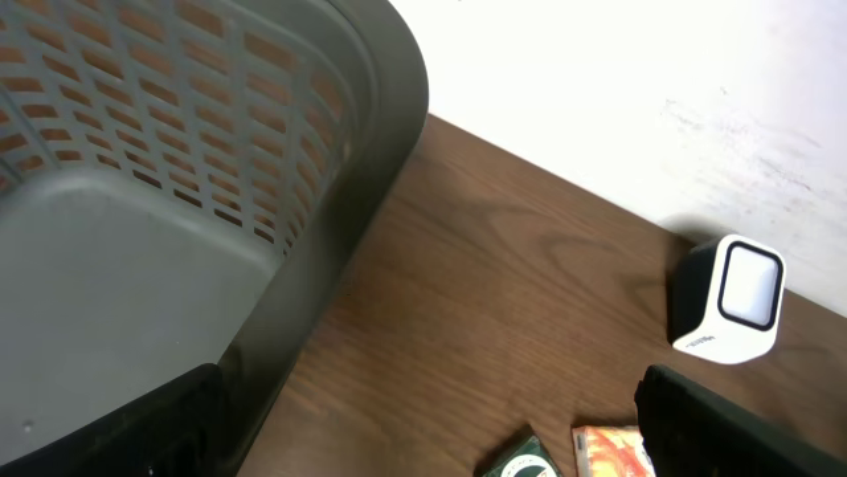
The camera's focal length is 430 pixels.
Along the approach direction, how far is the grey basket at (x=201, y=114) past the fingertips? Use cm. Around 19.4 centimeters forward.
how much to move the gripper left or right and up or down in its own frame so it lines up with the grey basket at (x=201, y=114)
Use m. It's 0.136 meters to the left and 0.026 meters up in the gripper's frame.
